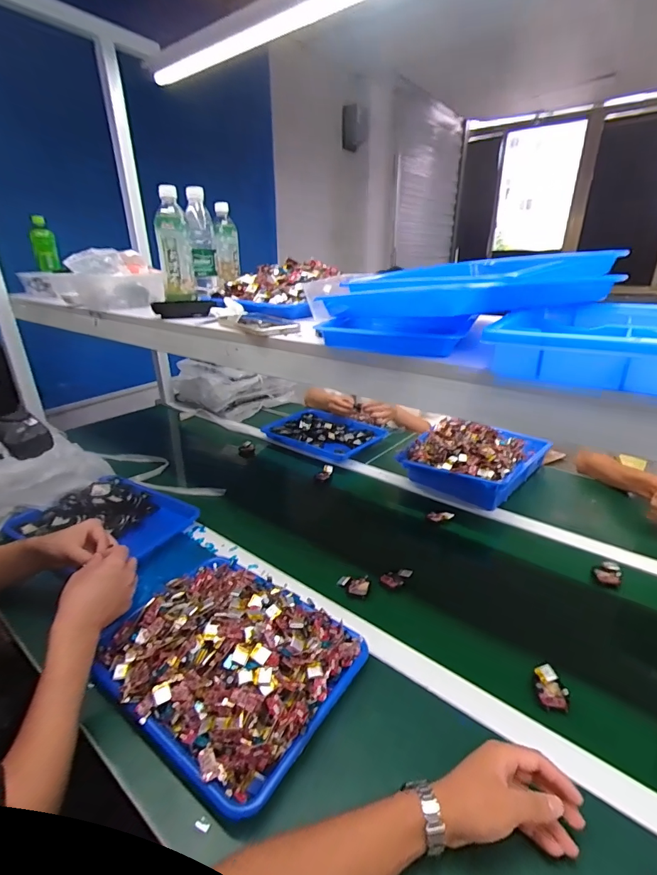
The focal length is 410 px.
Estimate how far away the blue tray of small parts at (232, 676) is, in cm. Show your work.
Edges: (326, 613), (198, 795)
True size ≈ 30.4 cm
Apparent size = √((326 - 198)² + (795 - 613)²) = 223 px
Depth = focal length × true size / apparent size = 410 × 30.4 / 223 = 55.9 cm
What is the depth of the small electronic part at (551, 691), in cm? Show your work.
Edges: (541, 664), (565, 713)
True size ≈ 7.1 cm
Apparent size = √((565 - 541)² + (713 - 664)²) = 55 px
Depth = focal length × true size / apparent size = 410 × 7.1 / 55 = 52.9 cm
